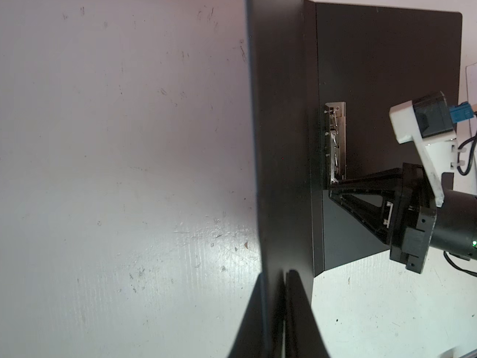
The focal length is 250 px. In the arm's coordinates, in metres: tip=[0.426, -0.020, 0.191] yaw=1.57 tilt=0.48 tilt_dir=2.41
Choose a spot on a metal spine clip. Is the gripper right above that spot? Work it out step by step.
Metal spine clip: at (336, 145)
Spot straight below the gripper: (215, 181)
Offset right in the image ≈ 0.145 m
Offset up in the image ≈ 0.031 m
Image right, in the arm's axes = (cos(yaw), sin(yaw)) = (cos(1.57), sin(1.57)) = (0.001, 1.000)
Image up, in the arm's axes = (-sin(yaw), cos(yaw)) = (-1.000, 0.001)
Move = offset right · image right + offset up · image up = 0.145 · (0.001, 1.000) + 0.031 · (-1.000, 0.001) = (-0.031, 0.145) m
Goal = tip + move = (0.426, -0.020) + (-0.031, 0.145) = (0.395, 0.125) m
Distance to move = √((-0.031)² + 0.145²) = 0.148 m
Lined up (within 0.02 m)? 0.148 ≥ 0.02, so no
